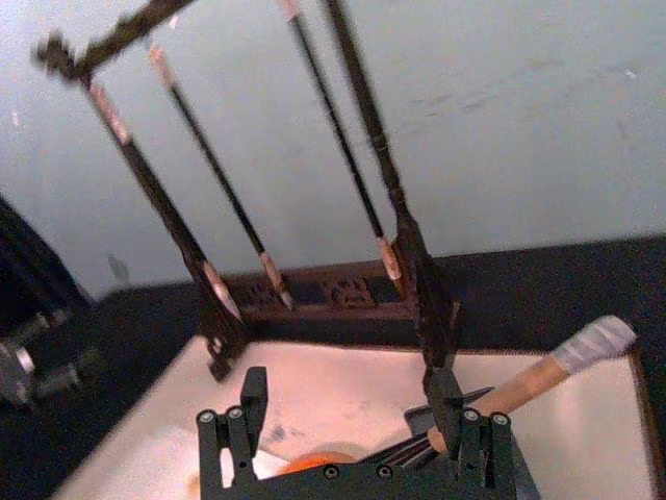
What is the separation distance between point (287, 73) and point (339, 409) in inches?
13.82

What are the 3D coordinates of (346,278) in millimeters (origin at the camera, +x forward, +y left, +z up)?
(362, -13, -25)

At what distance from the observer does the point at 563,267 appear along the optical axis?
398mm

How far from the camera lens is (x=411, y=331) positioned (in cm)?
40.7

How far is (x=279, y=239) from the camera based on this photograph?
60.9 centimetres

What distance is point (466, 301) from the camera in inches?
16.44

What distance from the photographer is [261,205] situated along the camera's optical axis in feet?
1.92

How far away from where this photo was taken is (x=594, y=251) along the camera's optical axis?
1.305 ft

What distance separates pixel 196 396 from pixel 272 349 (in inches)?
3.93

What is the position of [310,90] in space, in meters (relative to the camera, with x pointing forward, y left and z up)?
(0.449, 0.022, 0.176)

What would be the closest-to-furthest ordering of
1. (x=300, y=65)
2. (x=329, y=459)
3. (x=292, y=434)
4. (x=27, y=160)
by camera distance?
(x=329, y=459)
(x=292, y=434)
(x=300, y=65)
(x=27, y=160)

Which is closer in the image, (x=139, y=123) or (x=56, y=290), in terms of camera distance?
(x=139, y=123)

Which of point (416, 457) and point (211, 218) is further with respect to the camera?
point (211, 218)

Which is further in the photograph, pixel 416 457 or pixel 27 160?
pixel 27 160

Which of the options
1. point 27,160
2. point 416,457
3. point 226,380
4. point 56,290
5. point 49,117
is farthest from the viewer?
point 56,290

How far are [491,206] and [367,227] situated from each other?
154 millimetres

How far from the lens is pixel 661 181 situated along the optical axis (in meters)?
0.36

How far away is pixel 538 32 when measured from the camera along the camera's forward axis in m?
0.34

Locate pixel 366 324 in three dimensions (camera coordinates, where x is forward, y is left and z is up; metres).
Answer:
(0.444, -0.039, -0.080)

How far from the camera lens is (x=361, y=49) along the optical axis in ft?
1.32

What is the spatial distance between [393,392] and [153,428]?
276 mm

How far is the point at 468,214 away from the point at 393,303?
16.8cm

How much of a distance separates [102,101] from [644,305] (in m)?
0.48
